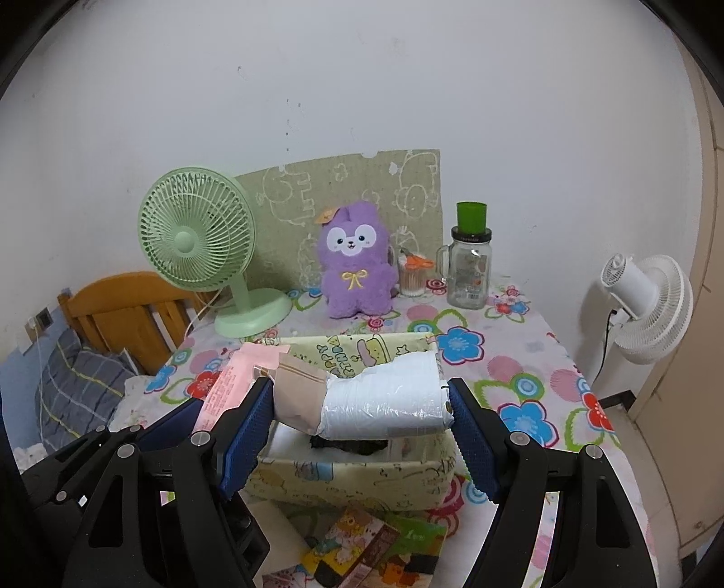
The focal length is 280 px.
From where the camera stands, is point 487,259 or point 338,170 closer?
point 487,259

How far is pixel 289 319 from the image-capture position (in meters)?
0.535

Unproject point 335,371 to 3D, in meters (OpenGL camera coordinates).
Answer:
(-0.028, -0.069, -0.307)

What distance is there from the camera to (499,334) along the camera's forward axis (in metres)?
0.410

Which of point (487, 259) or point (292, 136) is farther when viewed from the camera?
point (292, 136)

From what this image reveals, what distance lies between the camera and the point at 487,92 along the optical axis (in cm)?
39.1

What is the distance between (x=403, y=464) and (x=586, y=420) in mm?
263

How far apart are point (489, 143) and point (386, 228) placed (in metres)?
0.293

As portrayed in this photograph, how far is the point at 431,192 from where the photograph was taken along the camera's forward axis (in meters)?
0.519

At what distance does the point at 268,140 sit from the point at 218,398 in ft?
1.749

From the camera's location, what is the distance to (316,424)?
0.111 metres

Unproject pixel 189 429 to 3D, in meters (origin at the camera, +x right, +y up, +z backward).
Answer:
(-0.096, -0.067, -0.125)

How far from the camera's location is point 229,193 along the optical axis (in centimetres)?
34.7

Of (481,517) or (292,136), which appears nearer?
(481,517)

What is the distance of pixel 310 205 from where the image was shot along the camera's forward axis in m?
0.549

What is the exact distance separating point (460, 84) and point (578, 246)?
47.5cm

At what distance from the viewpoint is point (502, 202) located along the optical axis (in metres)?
0.511

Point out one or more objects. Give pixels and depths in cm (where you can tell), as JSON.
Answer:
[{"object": "purple plush", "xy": [355, 260], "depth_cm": 48.0}, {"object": "green lid", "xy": [472, 218], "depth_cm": 40.9}, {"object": "flowered cloth", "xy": [521, 380], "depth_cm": 32.0}, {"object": "white fan", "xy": [647, 308]}, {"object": "green fan", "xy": [195, 244], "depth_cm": 35.9}, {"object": "small cup", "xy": [413, 276], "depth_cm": 52.6}]
